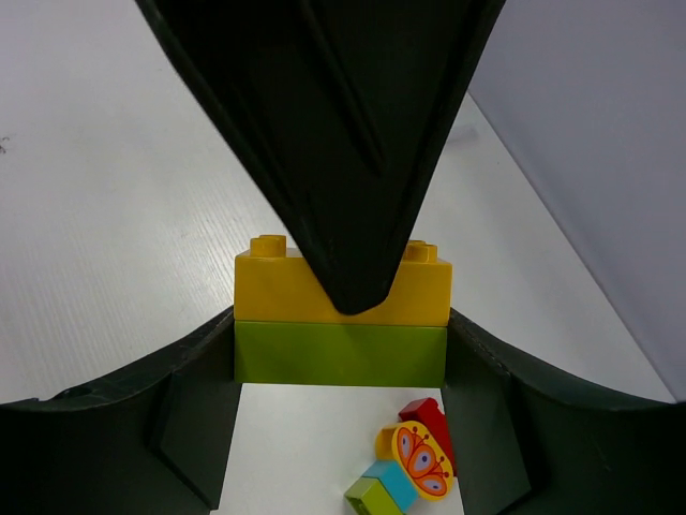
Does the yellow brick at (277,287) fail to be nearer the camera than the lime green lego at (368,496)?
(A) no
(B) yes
A

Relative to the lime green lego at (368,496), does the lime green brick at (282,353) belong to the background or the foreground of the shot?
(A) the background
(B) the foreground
B

